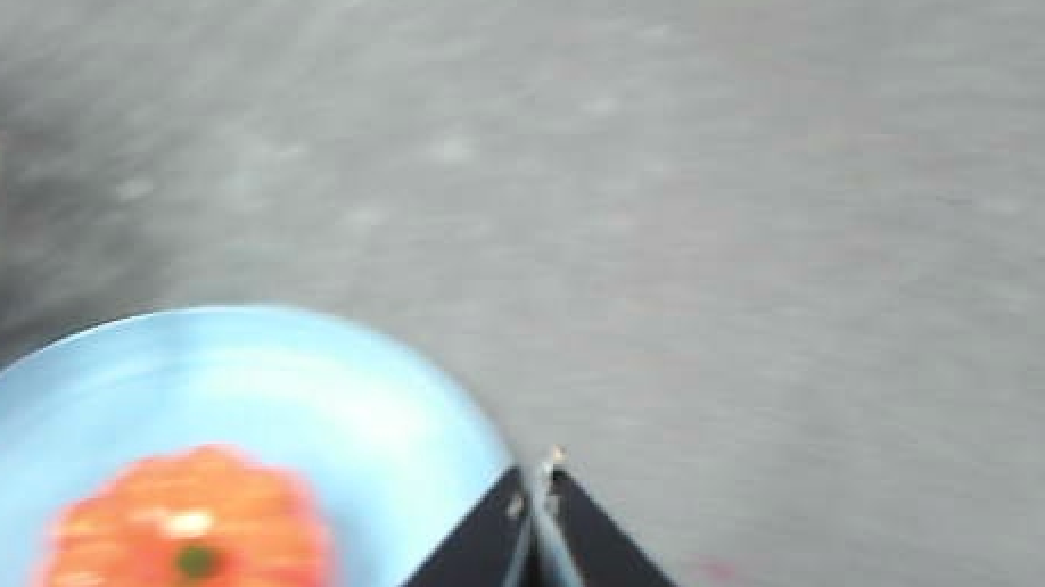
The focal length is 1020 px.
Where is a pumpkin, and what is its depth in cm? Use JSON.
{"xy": [185, 576], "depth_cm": 26.7}
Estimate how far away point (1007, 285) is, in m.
0.472
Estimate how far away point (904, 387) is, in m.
0.422
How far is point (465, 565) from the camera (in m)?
0.099
